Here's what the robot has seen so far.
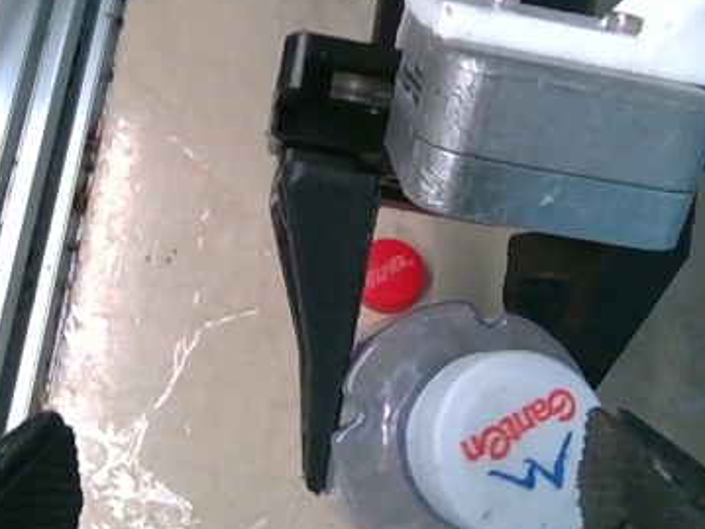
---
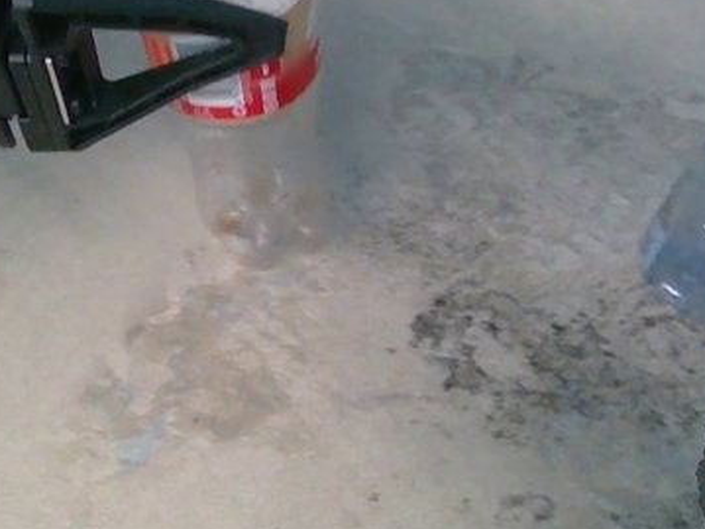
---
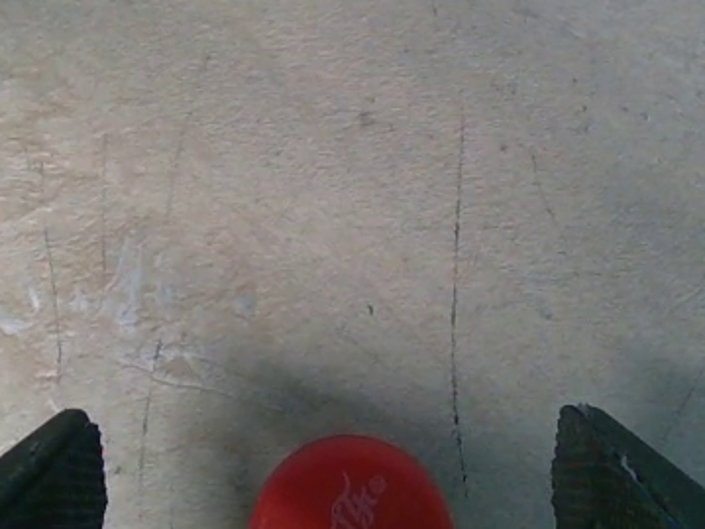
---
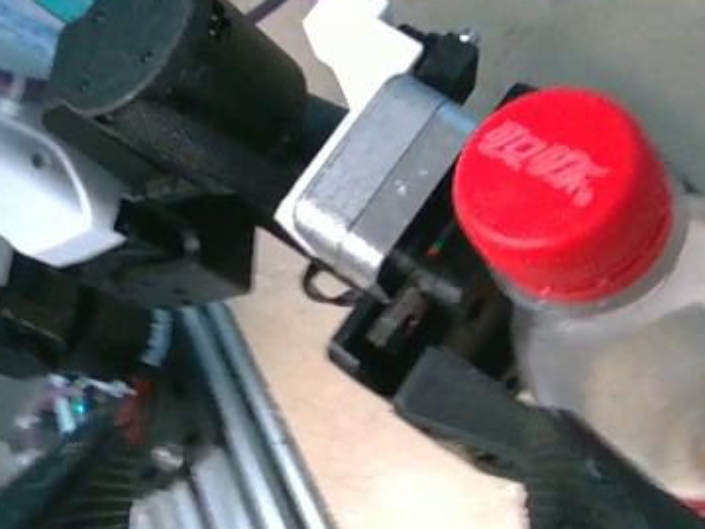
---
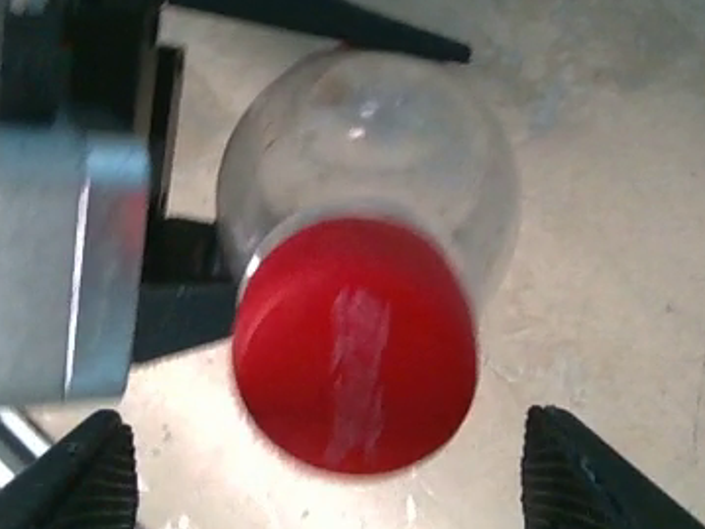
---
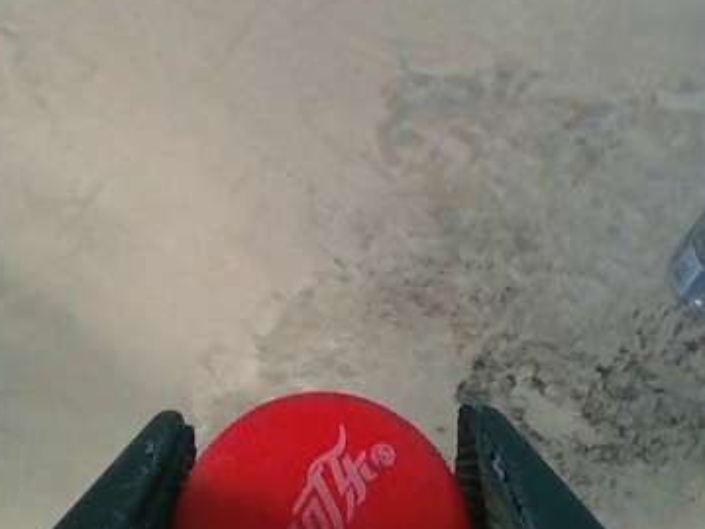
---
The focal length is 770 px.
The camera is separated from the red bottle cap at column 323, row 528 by 0.078 m.
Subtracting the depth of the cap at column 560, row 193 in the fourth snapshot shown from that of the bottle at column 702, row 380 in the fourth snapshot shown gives 0.049 m.
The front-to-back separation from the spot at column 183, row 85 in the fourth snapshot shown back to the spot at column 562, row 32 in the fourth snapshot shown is 0.206 m.
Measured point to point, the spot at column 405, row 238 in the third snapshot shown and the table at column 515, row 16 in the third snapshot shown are 0.047 m apart.
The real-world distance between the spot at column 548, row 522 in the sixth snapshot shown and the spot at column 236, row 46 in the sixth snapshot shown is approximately 0.409 m.
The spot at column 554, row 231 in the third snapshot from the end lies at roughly 0.109 m from the camera.
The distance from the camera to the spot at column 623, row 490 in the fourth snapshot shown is 0.073 m.
